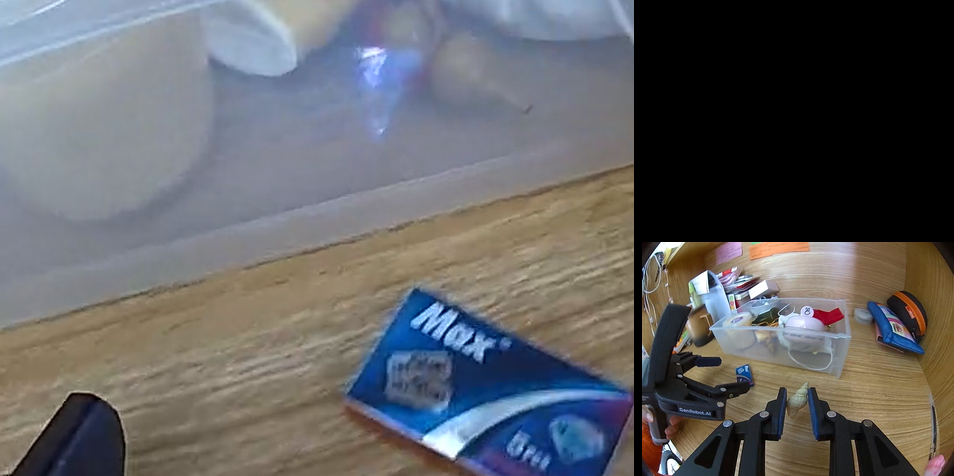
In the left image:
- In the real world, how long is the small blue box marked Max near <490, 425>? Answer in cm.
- close to 4.8 centimetres
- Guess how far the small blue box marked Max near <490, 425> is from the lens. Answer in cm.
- That's 12.0 centimetres.
